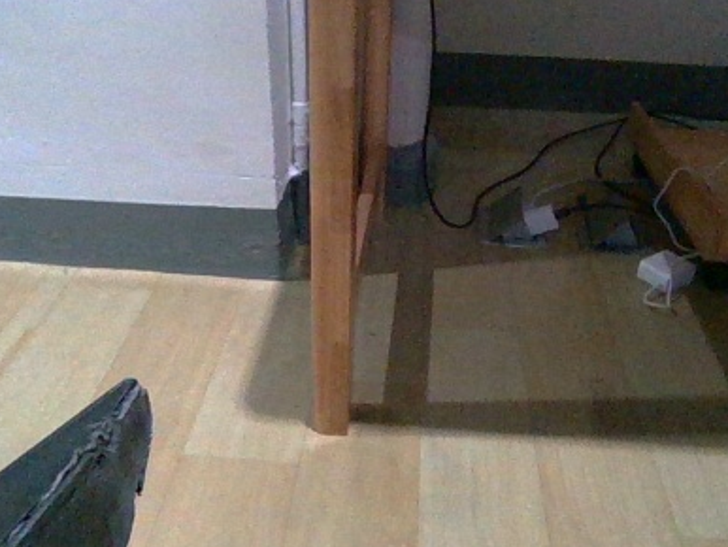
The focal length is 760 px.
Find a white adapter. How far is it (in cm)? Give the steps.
Location: (668, 272)
Endpoints: (641, 260), (686, 283)
Span in the image = √((686 − 641)² + (283 − 260)²) = 51 px
Actual span ≈ 6.7 cm
Distance from the camera = focal length × actual span / span in the image = 760 × 6.7 / 51 = 99.8 cm
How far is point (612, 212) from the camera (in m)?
1.207
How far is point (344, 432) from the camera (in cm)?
78.7
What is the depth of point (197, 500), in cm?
71.2
